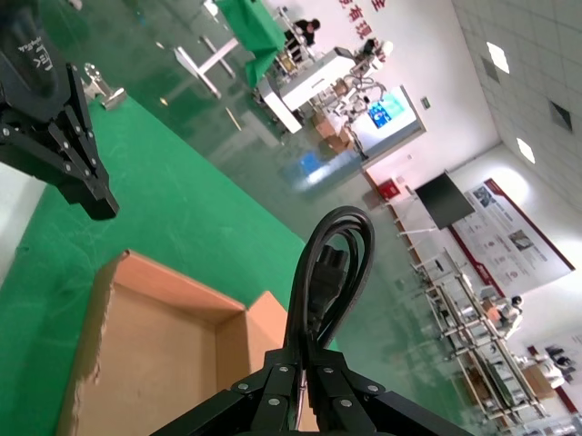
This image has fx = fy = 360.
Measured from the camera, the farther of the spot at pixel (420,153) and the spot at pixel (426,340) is the spot at pixel (420,153).
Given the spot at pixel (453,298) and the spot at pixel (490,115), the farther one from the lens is the spot at pixel (490,115).
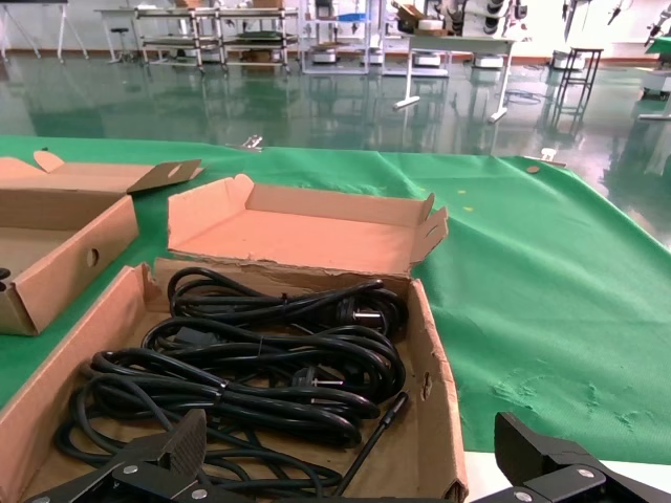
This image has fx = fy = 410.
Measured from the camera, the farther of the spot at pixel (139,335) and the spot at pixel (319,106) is the spot at pixel (319,106).
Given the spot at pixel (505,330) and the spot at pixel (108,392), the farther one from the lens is the spot at pixel (505,330).
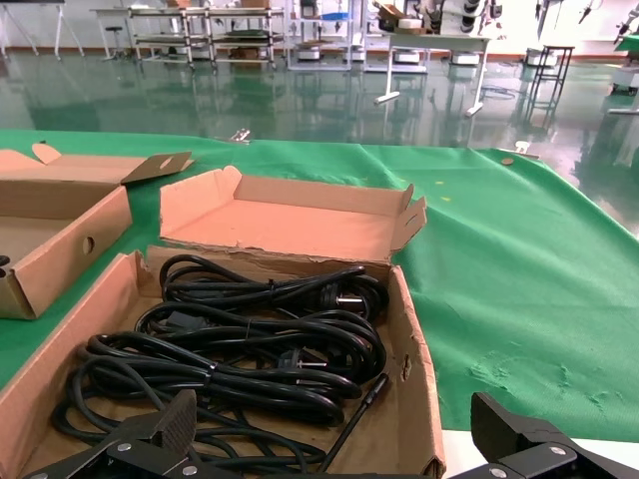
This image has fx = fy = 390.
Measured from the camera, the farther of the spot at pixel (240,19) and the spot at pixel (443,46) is the spot at pixel (240,19).
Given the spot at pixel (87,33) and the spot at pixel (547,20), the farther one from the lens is the spot at pixel (87,33).
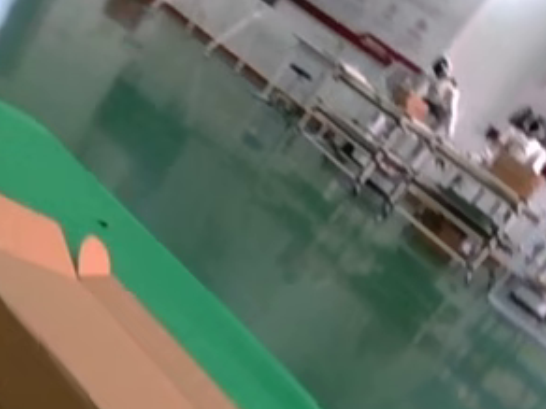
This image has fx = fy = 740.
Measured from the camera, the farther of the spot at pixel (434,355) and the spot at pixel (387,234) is the spot at pixel (387,234).
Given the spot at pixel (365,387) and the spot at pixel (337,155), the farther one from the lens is the spot at pixel (337,155).
